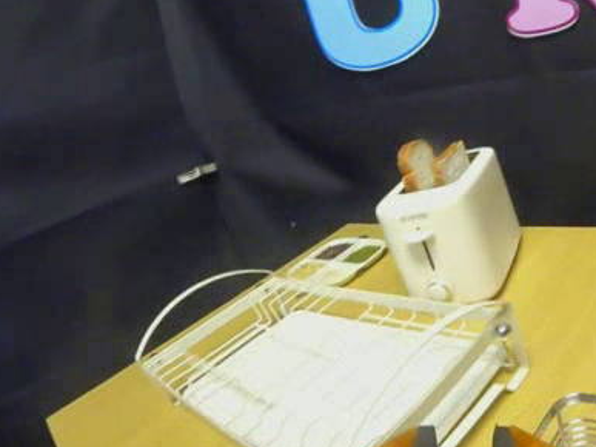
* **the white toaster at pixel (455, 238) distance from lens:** 0.531m
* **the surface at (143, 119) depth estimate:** 1.168m
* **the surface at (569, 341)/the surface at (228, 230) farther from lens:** the surface at (228, 230)
